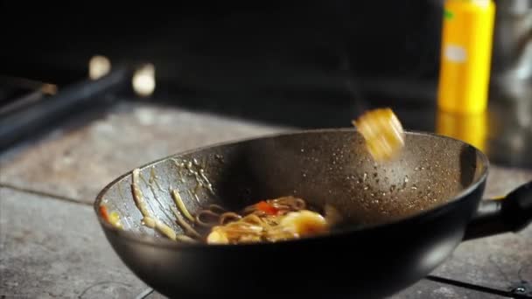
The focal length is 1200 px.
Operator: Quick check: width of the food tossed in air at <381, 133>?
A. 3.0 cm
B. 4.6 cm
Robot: A
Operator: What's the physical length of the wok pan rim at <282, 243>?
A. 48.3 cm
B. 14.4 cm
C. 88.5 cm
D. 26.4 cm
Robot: D
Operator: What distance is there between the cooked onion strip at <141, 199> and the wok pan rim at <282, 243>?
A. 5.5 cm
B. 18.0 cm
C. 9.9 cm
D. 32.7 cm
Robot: B
